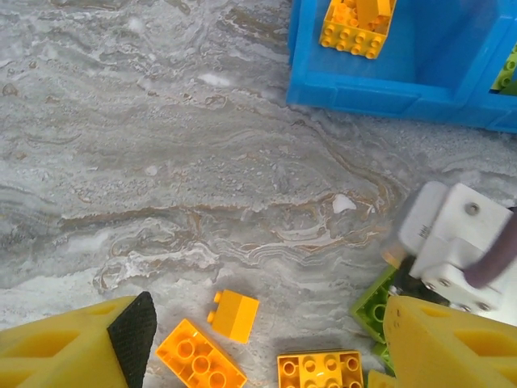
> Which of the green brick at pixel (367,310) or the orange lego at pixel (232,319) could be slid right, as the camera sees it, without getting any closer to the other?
The green brick
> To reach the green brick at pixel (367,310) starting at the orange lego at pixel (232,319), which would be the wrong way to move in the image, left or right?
Left
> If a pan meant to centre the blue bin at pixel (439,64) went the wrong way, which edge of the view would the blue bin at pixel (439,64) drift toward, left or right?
Right
